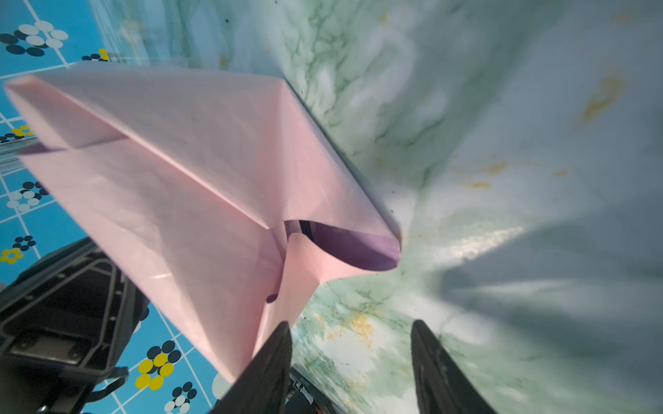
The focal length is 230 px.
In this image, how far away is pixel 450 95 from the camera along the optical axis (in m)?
0.06

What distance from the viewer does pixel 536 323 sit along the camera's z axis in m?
0.07

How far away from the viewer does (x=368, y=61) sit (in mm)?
75

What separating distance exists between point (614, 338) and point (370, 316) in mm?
115

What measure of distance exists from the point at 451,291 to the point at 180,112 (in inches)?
4.76

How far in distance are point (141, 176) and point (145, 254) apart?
0.03 meters

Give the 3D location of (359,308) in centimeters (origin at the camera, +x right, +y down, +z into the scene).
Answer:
(0.6, 6.9, 15.8)

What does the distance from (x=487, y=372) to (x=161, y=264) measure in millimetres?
142

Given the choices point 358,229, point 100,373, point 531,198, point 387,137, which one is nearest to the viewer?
point 531,198

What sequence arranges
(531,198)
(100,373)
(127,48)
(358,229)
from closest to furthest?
(531,198), (358,229), (100,373), (127,48)

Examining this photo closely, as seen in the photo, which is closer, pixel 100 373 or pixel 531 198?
pixel 531 198

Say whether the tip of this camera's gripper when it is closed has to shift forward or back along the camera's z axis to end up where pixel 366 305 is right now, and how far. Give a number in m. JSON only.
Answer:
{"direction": "forward", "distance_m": 0.055}

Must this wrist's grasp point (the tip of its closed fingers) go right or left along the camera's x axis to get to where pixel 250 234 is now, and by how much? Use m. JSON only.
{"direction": "left", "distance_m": 0.048}

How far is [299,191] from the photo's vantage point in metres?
0.11

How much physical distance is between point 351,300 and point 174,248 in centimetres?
11.0

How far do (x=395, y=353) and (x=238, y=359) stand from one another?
9.4cm

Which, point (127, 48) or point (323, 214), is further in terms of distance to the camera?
point (127, 48)

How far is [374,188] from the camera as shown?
9.8 centimetres

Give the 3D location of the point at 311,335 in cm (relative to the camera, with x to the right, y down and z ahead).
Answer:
(-4.8, 15.5, 28.5)

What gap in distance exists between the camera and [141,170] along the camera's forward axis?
8.4cm

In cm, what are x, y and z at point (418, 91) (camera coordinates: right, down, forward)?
(2.0, -3.0, 6.8)

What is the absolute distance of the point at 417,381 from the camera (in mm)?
85

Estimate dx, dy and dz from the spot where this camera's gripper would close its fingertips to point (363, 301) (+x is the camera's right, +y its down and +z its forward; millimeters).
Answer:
(10, 10, 55)

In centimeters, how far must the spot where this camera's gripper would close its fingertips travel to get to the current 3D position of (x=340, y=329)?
12.2

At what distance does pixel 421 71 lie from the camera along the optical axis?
65 mm

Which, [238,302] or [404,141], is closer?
[404,141]

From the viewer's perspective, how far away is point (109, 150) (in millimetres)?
79
